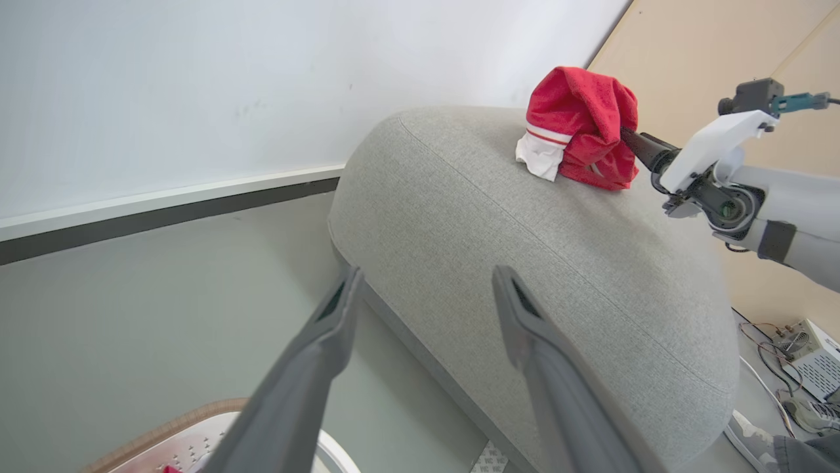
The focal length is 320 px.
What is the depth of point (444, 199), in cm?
38.3
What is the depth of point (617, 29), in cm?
122.0
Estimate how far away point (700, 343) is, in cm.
31.7
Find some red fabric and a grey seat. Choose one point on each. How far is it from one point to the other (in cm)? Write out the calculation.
Red fabric: pixel (581, 106), depth: about 36.3 cm
Grey seat: pixel (444, 212), depth: about 38.3 cm
Gap across the image: about 19.7 cm
Depth gap = 38.3 - 36.3 = 2.0 cm
Distance = sqrt(gap across the image^2 + depth gap^2) = sqrt(19.7^2 + 2.0^2) = 19.8 cm
